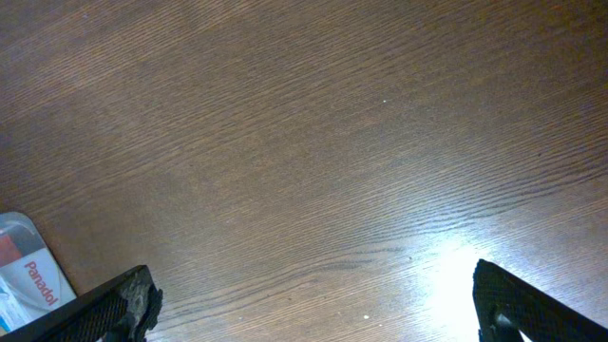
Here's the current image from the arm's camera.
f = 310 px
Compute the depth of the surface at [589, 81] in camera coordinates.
28.3 centimetres
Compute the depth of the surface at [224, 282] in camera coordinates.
33.1 centimetres
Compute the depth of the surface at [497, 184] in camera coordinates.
30.2 centimetres
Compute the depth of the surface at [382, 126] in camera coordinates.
29.7 centimetres
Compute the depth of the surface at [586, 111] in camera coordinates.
28.8 centimetres
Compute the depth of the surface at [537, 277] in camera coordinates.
31.7 centimetres
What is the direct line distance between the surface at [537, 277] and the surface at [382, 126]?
22.8 centimetres
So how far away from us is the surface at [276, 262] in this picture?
32.5 centimetres
